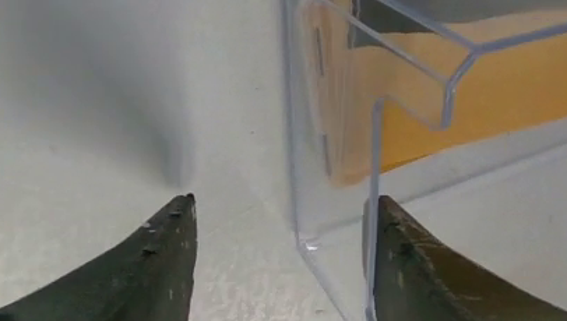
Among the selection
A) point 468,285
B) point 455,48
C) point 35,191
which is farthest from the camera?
point 455,48

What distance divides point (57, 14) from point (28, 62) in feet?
0.039

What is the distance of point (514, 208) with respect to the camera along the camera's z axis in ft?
0.750

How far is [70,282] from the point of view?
9.2 centimetres

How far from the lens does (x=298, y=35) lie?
0.146 m

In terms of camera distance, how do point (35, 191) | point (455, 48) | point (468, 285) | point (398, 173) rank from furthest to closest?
1. point (398, 173)
2. point (455, 48)
3. point (35, 191)
4. point (468, 285)

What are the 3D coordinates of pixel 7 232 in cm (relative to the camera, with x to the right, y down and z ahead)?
(-6.5, 1.7, 14.2)

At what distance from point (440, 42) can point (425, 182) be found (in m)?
0.054

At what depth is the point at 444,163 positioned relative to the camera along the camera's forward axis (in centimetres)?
19.8

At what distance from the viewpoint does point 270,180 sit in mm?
168

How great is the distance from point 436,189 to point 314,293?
2.12 inches

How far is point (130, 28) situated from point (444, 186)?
0.400 ft

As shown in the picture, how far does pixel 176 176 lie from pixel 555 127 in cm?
13.9

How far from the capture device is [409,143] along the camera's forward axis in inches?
6.81

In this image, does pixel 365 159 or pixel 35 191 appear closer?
pixel 35 191

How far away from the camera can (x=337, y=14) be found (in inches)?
5.69

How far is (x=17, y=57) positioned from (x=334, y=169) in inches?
3.53

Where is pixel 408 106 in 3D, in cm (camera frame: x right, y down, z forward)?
(3.5, -1.5, 16.6)

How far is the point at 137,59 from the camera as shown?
0.132 metres

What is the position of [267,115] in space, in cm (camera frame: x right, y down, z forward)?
(-0.4, -1.2, 15.6)

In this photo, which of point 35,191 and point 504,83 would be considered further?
point 504,83

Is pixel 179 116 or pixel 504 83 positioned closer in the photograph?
pixel 179 116

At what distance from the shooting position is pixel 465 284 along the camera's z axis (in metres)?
0.089
